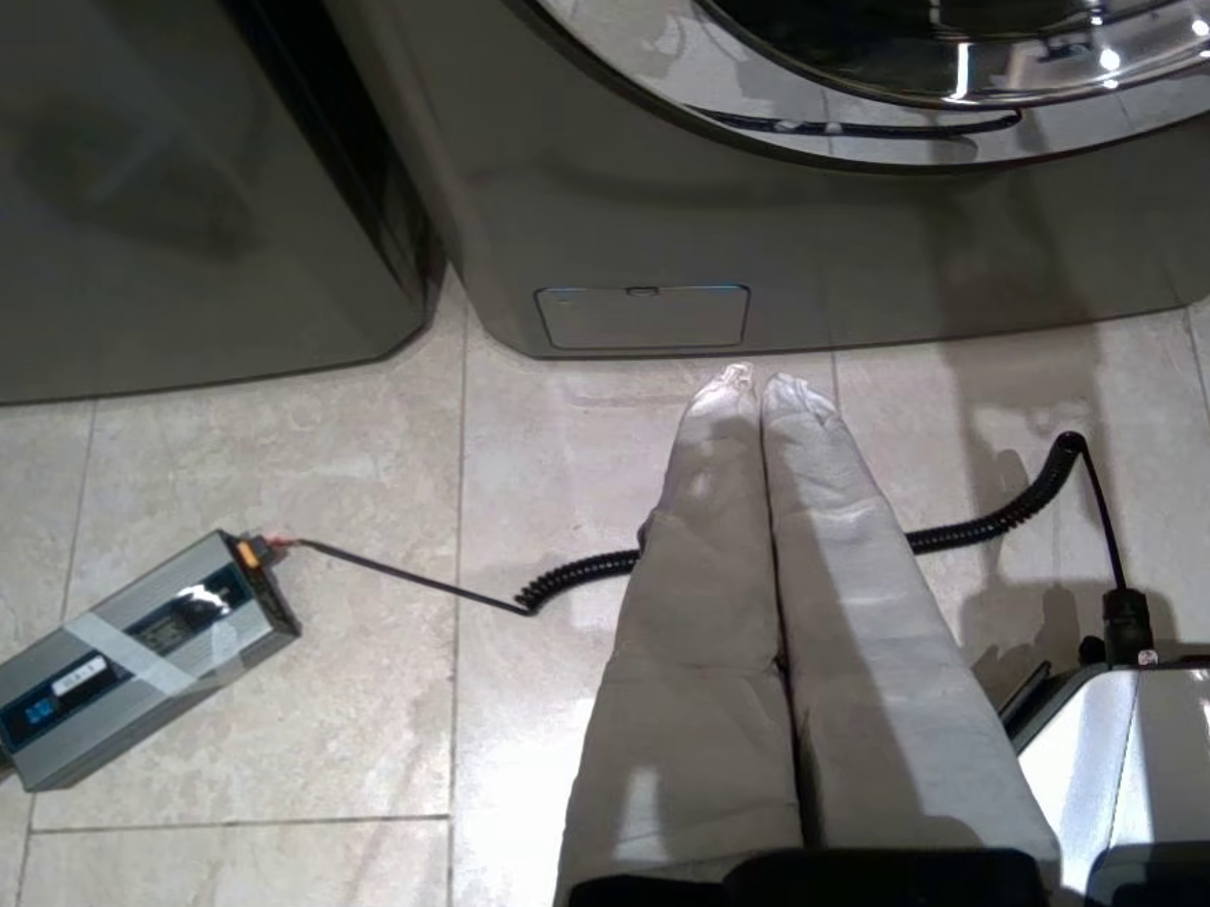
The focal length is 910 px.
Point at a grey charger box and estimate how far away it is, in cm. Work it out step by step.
Position in the image: (132, 662)
Edge pixels: (103, 600), (176, 715)
Apparent span = sqrt((176 - 103)^2 + (715 - 600)^2) = 136 px
Physical span ≈ 10.6 cm
Depth = focal length * physical span / apparent span = 910 * 10.6 / 136 = 70.9 cm
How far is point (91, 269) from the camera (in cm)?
59.9
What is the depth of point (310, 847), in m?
0.693
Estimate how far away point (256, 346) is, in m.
0.728
